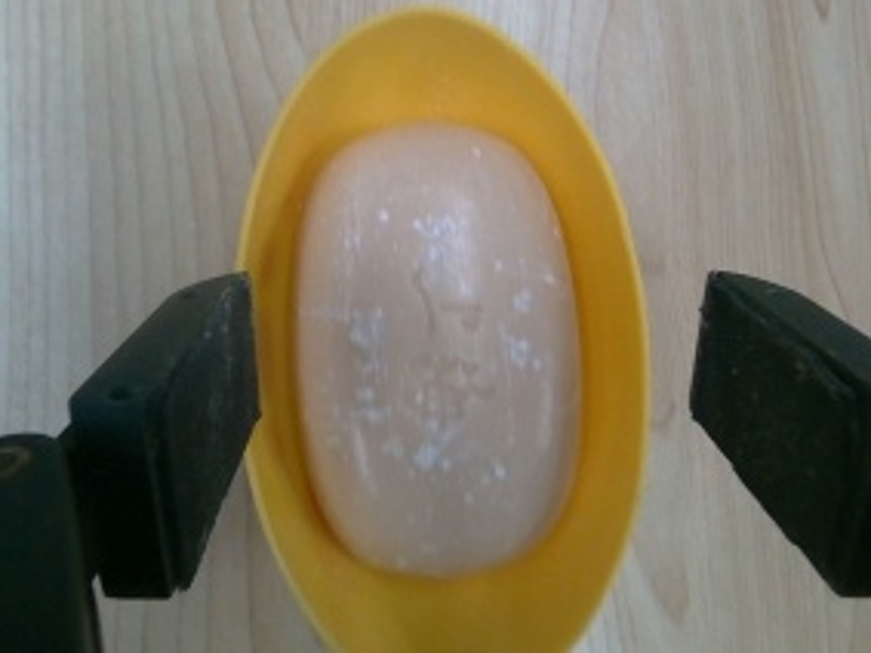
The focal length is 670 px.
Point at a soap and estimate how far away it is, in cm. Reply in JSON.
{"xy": [435, 324], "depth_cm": 12.4}
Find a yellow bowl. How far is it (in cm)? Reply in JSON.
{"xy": [509, 608], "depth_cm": 12.8}
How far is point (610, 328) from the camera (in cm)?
13.1
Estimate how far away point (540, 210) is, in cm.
13.3
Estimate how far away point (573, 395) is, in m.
0.13
